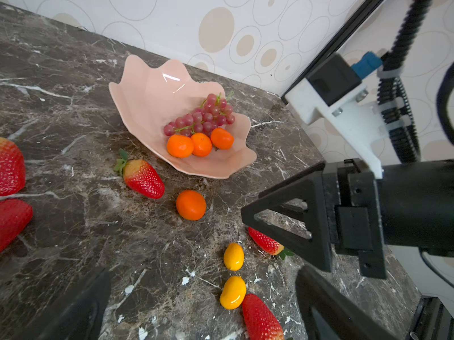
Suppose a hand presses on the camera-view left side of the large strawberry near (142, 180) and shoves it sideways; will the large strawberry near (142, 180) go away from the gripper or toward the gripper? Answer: Toward the gripper
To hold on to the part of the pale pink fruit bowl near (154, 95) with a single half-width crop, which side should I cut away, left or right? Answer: Right
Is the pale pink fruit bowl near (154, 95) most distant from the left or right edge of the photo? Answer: Right
